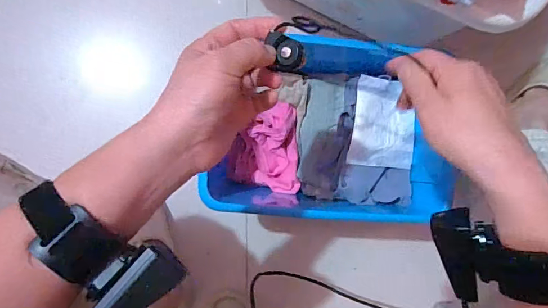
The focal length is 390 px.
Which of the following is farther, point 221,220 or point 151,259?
point 221,220

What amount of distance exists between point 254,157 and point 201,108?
36.8 cm

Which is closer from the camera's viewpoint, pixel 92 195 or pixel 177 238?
pixel 92 195

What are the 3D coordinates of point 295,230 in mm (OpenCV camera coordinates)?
(38, 132, 683)

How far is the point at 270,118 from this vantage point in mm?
584

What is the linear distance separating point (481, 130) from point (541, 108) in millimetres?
405

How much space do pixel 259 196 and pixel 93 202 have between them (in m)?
0.39

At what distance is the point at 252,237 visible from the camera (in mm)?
670

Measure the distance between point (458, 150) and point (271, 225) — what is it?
0.43 metres

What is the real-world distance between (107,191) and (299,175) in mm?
391

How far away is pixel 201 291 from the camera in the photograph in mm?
637

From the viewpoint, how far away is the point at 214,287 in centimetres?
64.6

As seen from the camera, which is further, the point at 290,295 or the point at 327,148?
the point at 290,295

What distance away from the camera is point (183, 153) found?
262 millimetres

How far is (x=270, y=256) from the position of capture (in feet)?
2.21

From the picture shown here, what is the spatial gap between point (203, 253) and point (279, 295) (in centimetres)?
15.1

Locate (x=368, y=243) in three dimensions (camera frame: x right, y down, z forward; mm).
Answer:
(162, 154, 676)

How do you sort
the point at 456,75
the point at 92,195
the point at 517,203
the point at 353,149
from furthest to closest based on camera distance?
the point at 353,149, the point at 456,75, the point at 517,203, the point at 92,195

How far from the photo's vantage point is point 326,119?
0.58 meters

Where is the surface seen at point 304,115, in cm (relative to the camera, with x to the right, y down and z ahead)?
(4.5, -5.8, 59.4)

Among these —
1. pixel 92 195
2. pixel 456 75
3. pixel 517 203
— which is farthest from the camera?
pixel 456 75

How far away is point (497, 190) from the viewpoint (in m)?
0.27

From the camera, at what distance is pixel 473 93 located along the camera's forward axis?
0.29m
